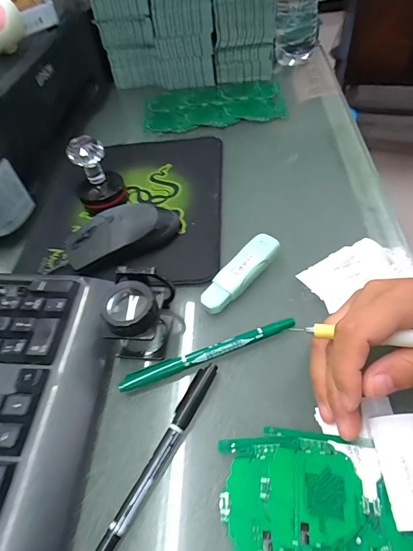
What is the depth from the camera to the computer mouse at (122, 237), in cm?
33.8
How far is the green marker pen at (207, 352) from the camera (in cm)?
25.9
